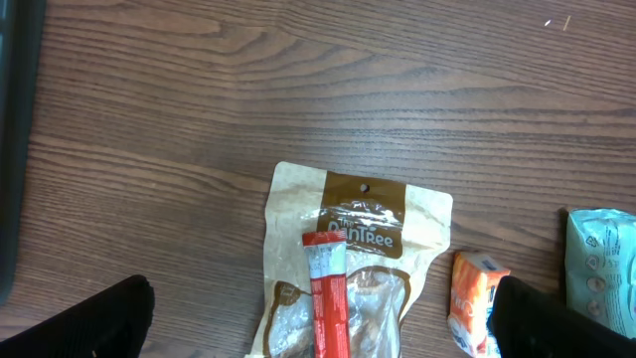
Input: Is the target, the snack bag near (392, 214), left or right of where the fingers are?
Output: right
Input: Along the approach direction, how far must the gripper still advance to reach the snack bag near (392, 214)?
Output: 15.5 centimetres
